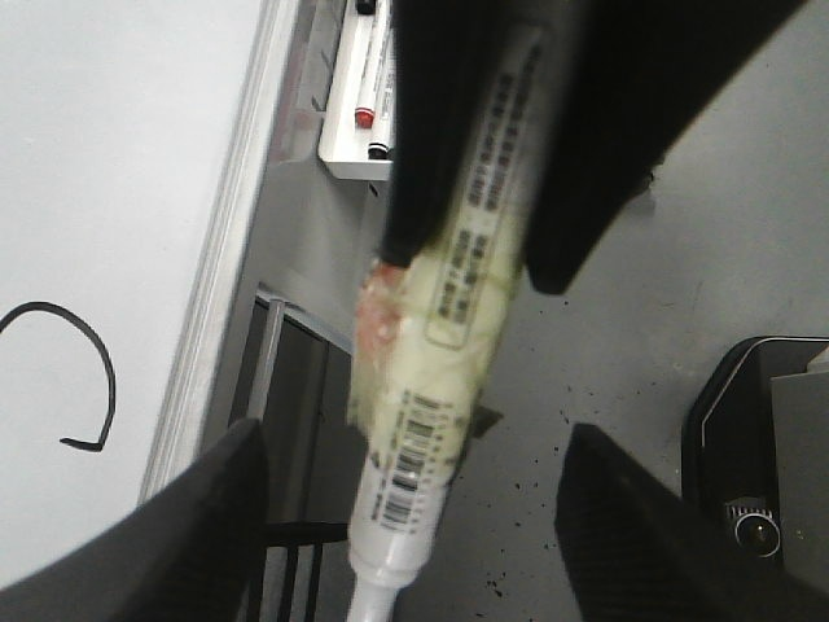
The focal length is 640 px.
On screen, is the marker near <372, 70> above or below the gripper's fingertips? above
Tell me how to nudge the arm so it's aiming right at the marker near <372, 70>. left by 1.0 inches, up by 2.1 inches
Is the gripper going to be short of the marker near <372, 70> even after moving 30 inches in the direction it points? no
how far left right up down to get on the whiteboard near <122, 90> left by 4.7 inches, up by 2.1 inches
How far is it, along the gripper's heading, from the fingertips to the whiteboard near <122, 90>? roughly 7.3 inches
